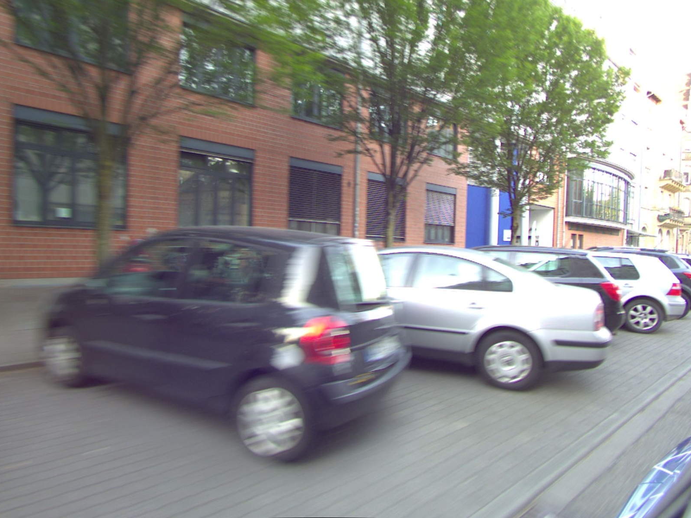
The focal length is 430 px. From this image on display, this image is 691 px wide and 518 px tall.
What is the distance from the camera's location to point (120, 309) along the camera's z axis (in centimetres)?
360

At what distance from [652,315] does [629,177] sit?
105 feet

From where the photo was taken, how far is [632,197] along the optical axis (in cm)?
3580

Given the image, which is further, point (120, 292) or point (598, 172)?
point (598, 172)

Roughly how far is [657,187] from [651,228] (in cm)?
393

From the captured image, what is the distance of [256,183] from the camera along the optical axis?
1295cm

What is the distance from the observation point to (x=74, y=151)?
31.9 feet

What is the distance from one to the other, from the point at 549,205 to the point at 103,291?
2837cm

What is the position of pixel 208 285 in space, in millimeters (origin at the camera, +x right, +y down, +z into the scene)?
(-1106, 207, 3419)

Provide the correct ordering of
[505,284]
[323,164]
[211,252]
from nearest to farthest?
1. [211,252]
2. [505,284]
3. [323,164]

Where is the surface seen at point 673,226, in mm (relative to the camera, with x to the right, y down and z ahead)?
(33951, -3286, 46320)

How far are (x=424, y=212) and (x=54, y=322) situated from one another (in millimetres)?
15901

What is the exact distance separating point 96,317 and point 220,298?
4.62 ft

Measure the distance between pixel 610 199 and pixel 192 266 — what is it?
116 feet

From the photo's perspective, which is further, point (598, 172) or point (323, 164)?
point (598, 172)

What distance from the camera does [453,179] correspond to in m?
20.0

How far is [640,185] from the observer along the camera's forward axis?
132ft

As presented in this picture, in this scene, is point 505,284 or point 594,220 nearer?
point 505,284

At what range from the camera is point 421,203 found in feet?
60.5

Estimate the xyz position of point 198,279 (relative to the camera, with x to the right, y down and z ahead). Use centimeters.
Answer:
(-119, 16, 343)

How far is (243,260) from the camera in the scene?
3.24 meters

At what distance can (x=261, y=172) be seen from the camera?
13070mm

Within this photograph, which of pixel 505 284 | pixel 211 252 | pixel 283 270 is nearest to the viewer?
pixel 283 270
